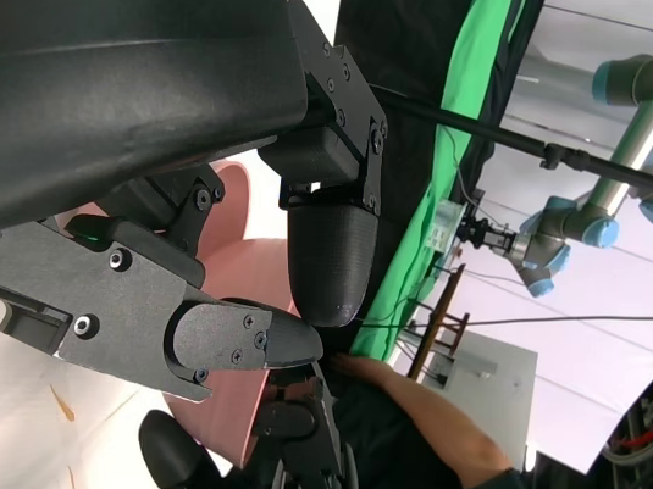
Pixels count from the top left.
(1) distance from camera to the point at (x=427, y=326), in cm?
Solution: 125.9 centimetres
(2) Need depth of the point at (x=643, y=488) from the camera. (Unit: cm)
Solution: 347.0 centimetres
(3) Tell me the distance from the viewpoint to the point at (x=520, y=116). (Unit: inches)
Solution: 72.1 inches
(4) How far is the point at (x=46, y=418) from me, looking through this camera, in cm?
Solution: 30.5 centimetres
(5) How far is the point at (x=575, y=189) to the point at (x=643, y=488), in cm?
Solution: 289.1 centimetres
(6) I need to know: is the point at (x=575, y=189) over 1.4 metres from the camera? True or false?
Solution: True
